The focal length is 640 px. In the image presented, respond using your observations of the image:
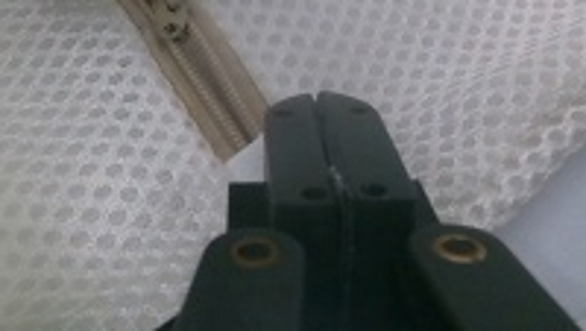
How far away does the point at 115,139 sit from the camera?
9.6cm

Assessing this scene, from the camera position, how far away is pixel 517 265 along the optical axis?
0.068 m

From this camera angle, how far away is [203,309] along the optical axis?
6.1 cm

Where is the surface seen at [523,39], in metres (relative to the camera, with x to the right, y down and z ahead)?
(0.040, -0.022, 0.111)

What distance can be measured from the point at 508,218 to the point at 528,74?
24 mm

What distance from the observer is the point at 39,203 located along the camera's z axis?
91 millimetres

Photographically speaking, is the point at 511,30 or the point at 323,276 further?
the point at 511,30

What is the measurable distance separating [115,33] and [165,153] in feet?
0.091

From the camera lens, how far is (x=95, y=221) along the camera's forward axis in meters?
0.090

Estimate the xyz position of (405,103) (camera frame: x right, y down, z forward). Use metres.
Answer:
(0.018, -0.010, 0.102)

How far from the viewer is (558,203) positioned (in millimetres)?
102

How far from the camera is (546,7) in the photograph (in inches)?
4.62

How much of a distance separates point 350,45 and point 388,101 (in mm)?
15

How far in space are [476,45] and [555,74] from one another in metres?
0.015

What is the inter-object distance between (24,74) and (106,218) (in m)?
0.031

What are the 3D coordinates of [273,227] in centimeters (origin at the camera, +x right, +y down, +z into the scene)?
(-0.2, 0.7, 7.7)

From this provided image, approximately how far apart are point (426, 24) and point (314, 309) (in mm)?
60

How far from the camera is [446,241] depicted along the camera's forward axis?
7.1 centimetres

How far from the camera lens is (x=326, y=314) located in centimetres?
7.9
